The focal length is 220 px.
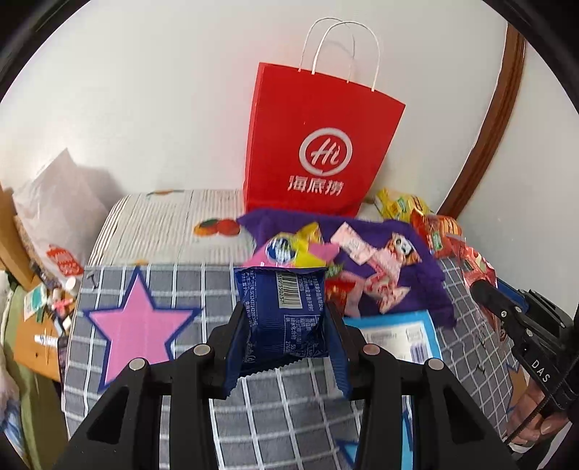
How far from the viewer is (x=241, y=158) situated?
41.8 cm

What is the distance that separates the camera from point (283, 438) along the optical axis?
0.18m

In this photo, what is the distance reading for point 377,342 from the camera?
226 mm

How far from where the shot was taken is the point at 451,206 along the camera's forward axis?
61.5 cm

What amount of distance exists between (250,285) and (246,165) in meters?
0.30

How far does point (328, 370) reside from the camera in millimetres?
251

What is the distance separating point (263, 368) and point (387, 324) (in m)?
0.19

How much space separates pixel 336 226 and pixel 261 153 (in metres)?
0.19

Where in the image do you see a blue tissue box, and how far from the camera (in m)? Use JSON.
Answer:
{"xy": [394, 336], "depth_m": 0.233}

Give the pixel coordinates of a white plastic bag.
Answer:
(54, 203)

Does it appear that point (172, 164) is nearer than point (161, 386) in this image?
No

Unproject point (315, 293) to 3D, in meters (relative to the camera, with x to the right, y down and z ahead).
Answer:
(0.017, 0.023, 0.119)

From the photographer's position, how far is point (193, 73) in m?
0.27

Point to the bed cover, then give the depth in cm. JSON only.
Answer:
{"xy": [145, 282], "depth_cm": 27.5}

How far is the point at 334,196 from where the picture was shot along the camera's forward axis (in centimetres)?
38.3

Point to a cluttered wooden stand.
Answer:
(33, 336)

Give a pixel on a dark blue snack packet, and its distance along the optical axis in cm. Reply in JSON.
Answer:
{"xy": [283, 307], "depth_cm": 11.0}

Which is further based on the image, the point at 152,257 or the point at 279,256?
the point at 152,257

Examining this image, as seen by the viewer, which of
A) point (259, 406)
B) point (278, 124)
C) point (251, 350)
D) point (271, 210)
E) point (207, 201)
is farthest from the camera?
point (207, 201)

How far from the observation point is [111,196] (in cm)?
38.8

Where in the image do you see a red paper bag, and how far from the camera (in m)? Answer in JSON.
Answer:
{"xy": [318, 145], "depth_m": 0.301}

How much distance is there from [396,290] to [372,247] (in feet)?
0.36

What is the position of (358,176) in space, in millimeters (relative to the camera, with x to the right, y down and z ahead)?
(126, -130, 356)
